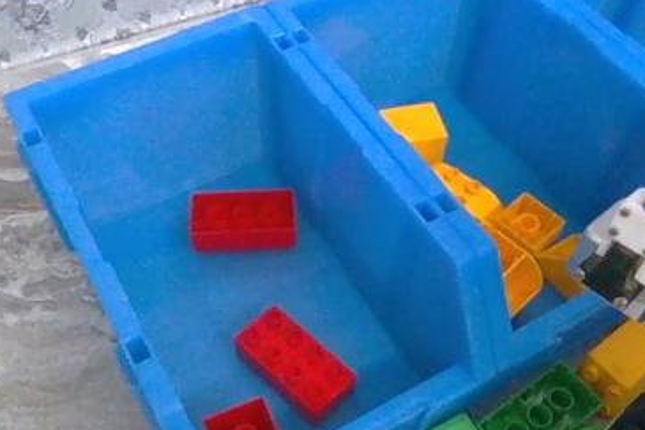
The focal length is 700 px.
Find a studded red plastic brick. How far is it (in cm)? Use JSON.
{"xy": [306, 374], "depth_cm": 37.1}
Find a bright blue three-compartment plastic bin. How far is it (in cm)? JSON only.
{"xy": [553, 25], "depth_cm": 40.0}
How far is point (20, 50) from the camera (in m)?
0.546
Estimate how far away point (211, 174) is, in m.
0.461
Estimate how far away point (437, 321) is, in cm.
34.3
